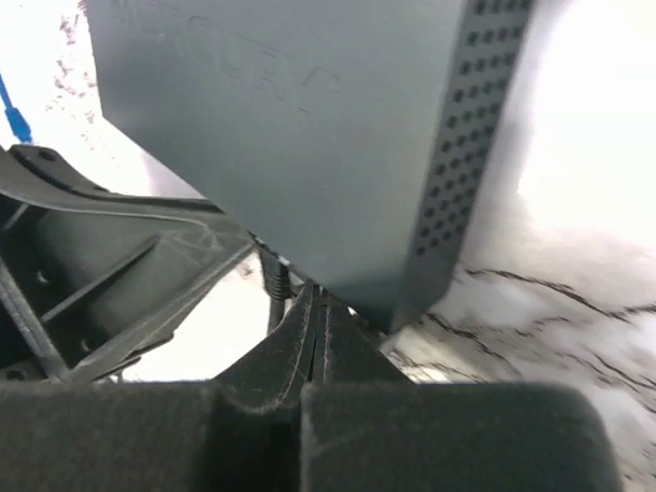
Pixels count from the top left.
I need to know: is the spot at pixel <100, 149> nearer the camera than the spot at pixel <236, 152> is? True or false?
false
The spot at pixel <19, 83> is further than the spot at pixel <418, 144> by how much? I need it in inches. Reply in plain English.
My estimate is 11 in.
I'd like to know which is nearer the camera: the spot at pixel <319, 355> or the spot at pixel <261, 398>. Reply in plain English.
The spot at pixel <261, 398>, it seems.
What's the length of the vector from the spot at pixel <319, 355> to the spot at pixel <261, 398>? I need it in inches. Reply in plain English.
They're about 1 in apart.
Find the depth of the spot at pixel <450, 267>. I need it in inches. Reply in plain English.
5 in from the camera.
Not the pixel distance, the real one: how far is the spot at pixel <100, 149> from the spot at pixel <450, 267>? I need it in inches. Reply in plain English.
Roughly 10 in in a straight line.
